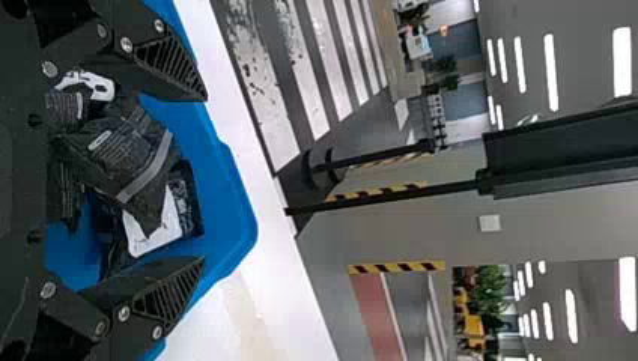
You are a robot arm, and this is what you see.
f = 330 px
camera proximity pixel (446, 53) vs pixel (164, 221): Pixel (164, 221)
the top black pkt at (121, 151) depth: 24 centimetres
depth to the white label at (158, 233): 30 centimetres
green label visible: No
